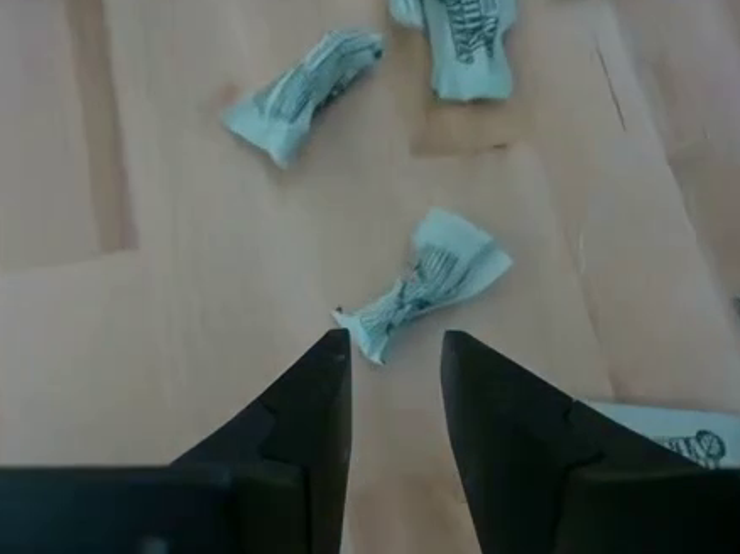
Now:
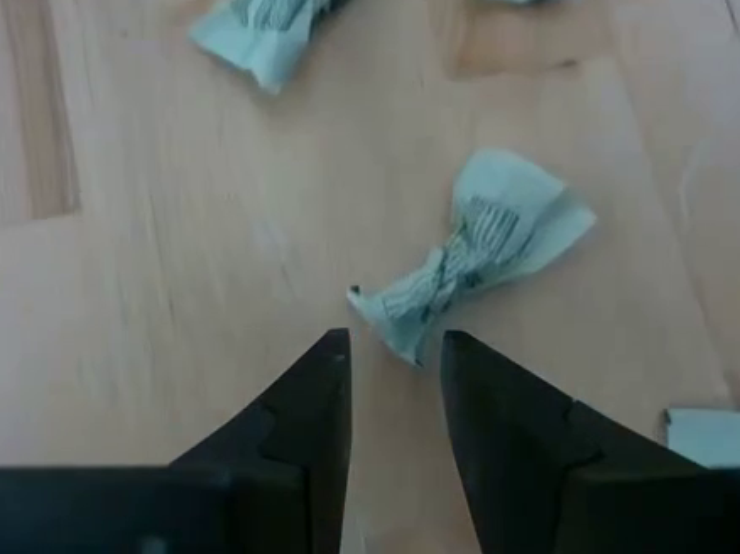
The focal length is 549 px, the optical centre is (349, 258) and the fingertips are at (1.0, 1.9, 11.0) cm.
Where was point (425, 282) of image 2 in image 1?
[390, 304]
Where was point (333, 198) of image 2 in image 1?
[323, 243]
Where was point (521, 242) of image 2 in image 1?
[458, 277]
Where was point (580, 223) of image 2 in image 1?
[501, 265]
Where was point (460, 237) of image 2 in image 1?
[415, 272]
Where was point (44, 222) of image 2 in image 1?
[111, 254]
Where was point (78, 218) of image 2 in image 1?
[136, 253]
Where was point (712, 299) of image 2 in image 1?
[600, 321]
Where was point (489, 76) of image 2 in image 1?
[439, 156]
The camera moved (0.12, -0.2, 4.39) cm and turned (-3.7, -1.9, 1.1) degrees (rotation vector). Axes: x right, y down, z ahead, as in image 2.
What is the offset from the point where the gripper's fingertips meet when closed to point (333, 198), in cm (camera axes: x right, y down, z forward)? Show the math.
Same point in image 1: (323, 243)
Lens distortion: small, but the point shifts too little to triangulate reliably
Estimated depth ≈ 12.2 cm
Right of the camera = (x − centre x) × depth / focal length = (333 − 349) × 12.2 / 549 = -0.4 cm
Down from the camera = (y − centre y) × depth / focal length = (198 − 258) × 12.2 / 549 = -1.3 cm
From the fingertips = (right, down, depth) − fingertips = (-0.4, -1.3, 12.2) − (1.0, 1.9, 11.0) = (-1.4, -3.2, 1.2) cm
Between the fingers? no
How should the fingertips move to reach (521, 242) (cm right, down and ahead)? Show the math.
Same point in image 1: (458, 277)
Lens distortion: small
Without the rotation = (458, 277) rotated by (3.7, 1.9, -1.1) degrees = (477, 239)
Disparity in x = 477 − 521 = -44 px
Pixels from centre = 477 − 349 = 128 px
Depth = (focal length × move right − pixels from centre × move ahead) / disparity = (549 × 0.12 − 128 × 4.39) / (-44) = (65.88 − 561.92) / (-44) = -496.04 / (-44) = 11.3 cm
Right of the camera = (x − centre x) × depth / focal length = (521 − 349) × 11.3 / 549 = 3.5 cm
Down from the camera = (y − centre y) × depth / focal length = (242 − 258) × 11.3 / 549 = -0.3 cm
From the fingertips = (right, down, depth) − fingertips = (3.5, -0.3, 11.3) − (1.0, 1.9, 11.0) = (2.5, -2.2, 0.3) cm
Between the fingers? no
